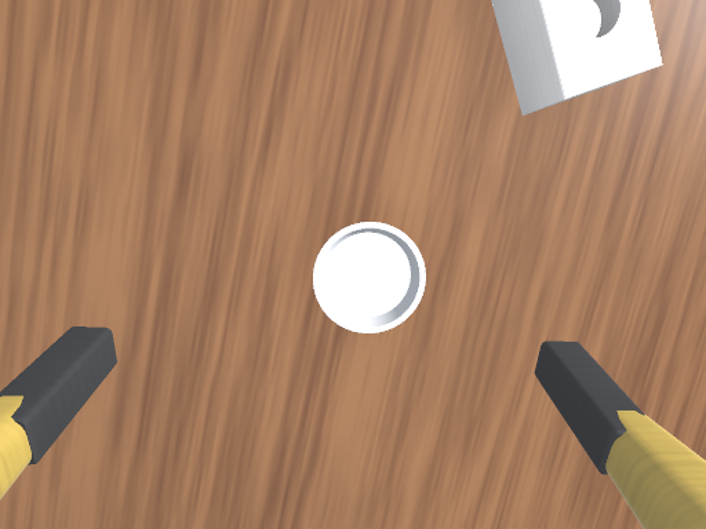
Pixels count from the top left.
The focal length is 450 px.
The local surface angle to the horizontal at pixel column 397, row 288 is 1°.
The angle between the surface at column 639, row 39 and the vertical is 90°.
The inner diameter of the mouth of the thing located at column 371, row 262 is 0.049 metres.
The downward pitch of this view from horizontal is 80°.
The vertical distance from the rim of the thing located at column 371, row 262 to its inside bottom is 0.009 metres.
